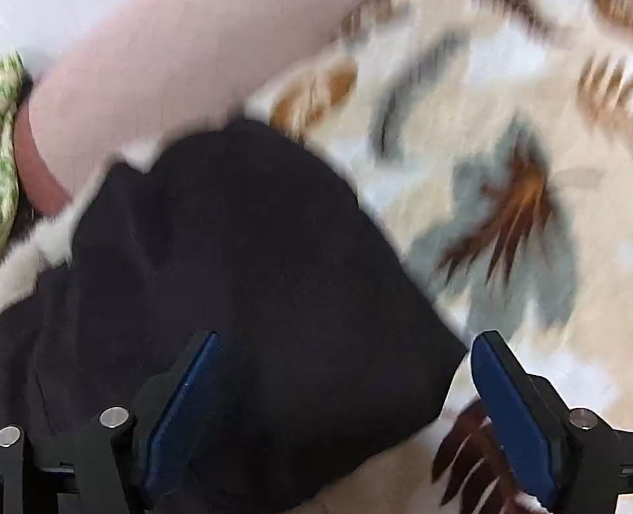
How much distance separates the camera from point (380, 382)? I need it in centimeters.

18.1

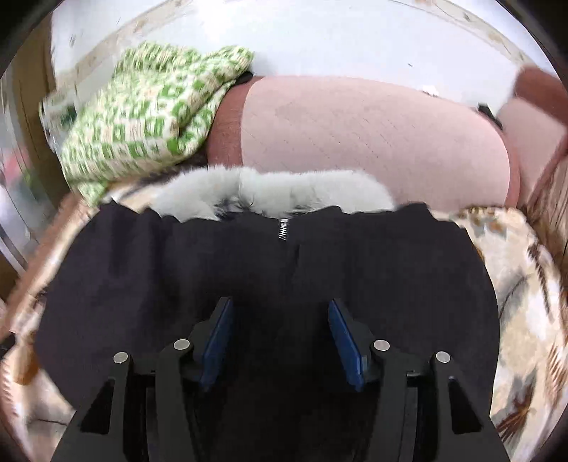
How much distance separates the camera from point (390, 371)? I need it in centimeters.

5.6

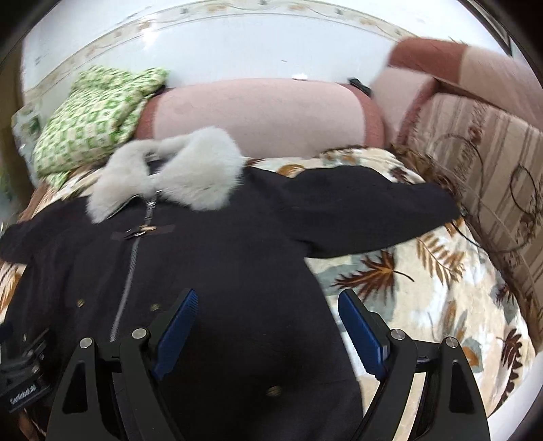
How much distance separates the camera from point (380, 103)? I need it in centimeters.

58.2

